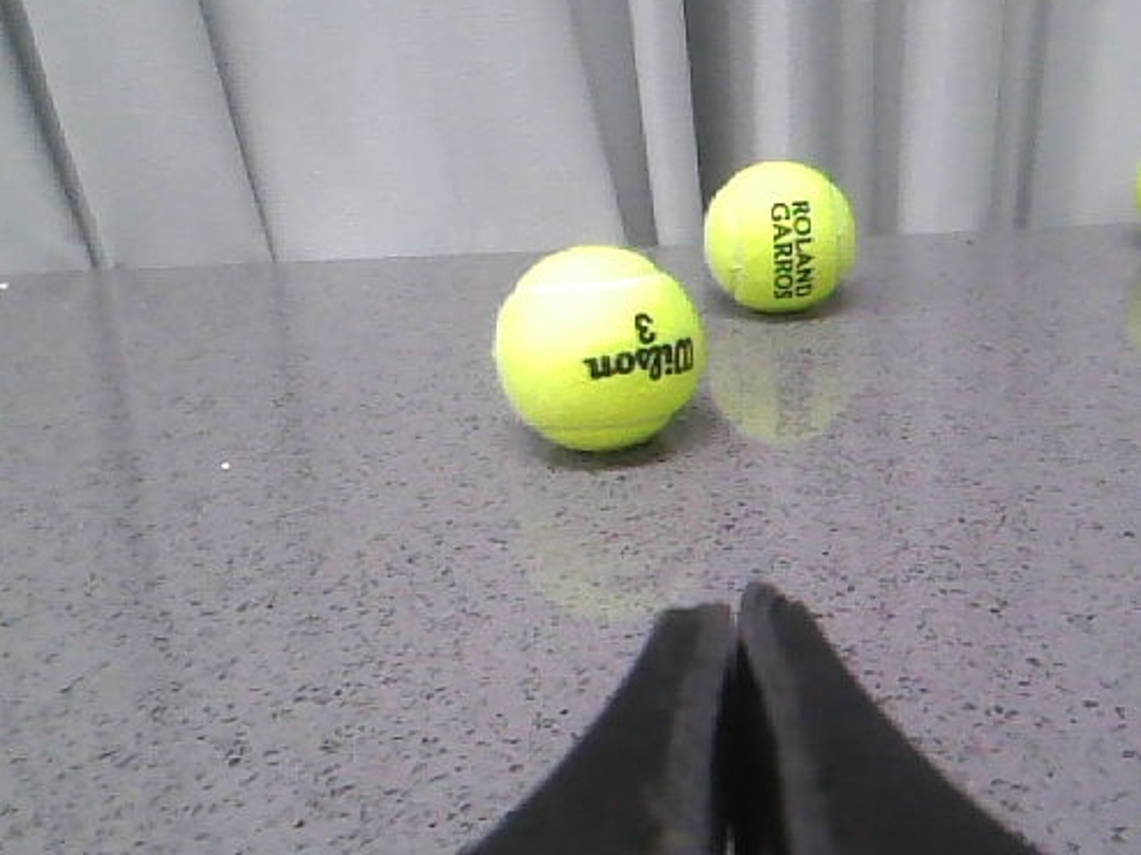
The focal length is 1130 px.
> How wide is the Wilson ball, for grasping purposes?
0.068 m
